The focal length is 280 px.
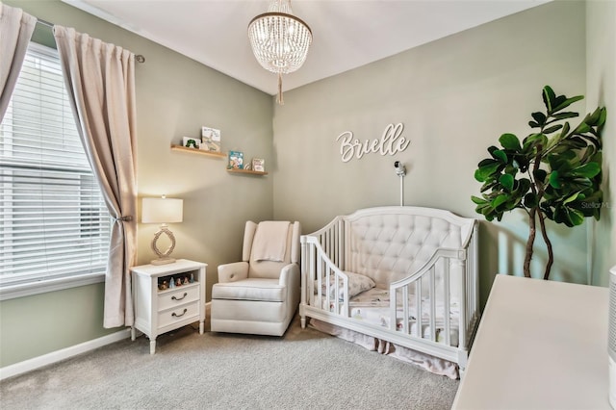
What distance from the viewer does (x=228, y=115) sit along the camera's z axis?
328 cm

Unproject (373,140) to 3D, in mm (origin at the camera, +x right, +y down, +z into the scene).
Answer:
(696, -676, 2924)

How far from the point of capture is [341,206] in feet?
10.4

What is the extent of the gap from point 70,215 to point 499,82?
141 inches

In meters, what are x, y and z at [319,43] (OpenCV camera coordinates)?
(0.10, -1.52, 2.60)

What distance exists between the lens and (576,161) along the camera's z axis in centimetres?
155

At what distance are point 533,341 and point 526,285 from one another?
0.52 meters

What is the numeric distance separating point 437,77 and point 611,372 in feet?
8.79

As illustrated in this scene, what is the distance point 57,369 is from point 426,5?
3.80 m

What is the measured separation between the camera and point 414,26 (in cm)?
237

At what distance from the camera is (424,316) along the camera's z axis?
6.57ft

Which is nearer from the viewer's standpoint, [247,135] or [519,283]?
[519,283]

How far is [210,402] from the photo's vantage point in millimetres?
1628

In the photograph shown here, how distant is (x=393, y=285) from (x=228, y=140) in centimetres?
242

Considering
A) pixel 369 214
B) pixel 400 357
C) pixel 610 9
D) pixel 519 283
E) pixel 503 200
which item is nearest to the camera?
pixel 519 283

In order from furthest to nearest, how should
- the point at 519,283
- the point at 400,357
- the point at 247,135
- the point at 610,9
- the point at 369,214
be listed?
the point at 247,135 → the point at 369,214 → the point at 400,357 → the point at 610,9 → the point at 519,283

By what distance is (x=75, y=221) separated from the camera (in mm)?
2168

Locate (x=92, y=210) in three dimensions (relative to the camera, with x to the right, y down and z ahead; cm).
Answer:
(-176, 4, 227)

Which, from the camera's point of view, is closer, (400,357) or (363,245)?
(400,357)

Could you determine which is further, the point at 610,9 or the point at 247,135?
the point at 247,135

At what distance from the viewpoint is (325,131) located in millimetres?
3299

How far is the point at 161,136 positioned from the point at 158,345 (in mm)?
1869

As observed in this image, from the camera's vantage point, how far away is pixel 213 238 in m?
3.13
